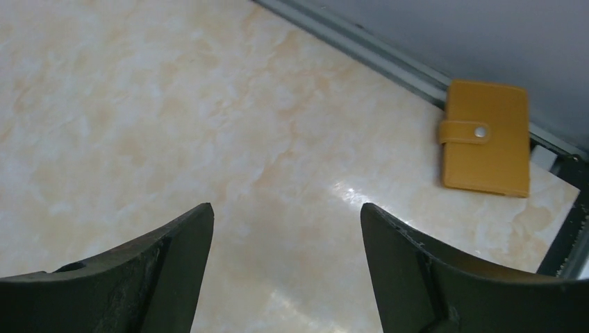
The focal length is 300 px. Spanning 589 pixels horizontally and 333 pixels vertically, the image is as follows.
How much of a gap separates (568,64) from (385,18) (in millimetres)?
163

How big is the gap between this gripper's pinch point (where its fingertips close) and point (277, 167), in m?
0.151

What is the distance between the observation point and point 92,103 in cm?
32.2

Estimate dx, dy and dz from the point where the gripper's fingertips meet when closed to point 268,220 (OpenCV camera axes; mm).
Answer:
(-21, 29, 140)

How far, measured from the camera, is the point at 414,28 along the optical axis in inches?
11.86

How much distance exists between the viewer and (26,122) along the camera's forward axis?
322 millimetres

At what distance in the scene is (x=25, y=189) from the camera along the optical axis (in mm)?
309

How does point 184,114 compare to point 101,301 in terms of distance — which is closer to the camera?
point 101,301

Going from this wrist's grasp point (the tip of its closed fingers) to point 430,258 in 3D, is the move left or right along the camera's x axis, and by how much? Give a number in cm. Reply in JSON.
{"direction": "right", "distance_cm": 4.1}

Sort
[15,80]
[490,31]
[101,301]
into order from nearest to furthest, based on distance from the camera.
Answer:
[101,301]
[490,31]
[15,80]

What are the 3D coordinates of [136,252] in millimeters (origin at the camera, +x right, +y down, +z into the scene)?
(-45, 24, 85)

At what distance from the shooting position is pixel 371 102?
305 millimetres

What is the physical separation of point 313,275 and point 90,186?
242mm

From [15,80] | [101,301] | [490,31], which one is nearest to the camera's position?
[101,301]

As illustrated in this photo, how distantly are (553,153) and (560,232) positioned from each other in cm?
8.2

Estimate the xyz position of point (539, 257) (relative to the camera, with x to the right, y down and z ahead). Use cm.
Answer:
(22.2, 8.1, 27.0)

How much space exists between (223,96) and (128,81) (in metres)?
0.109

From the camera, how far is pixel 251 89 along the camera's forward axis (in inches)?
12.39

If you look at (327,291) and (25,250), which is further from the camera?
(25,250)

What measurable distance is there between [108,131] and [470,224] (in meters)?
0.374

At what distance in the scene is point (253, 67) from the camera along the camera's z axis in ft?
1.048

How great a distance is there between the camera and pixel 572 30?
8.79 inches

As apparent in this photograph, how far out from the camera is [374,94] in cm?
30.6

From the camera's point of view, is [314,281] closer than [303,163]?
Yes

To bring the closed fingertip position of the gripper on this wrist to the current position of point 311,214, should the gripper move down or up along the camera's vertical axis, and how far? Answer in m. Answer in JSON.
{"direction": "down", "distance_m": 0.024}

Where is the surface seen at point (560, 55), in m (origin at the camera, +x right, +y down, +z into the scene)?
(0.218, -0.093, 0.244)

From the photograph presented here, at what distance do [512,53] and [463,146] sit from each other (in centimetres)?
9.2
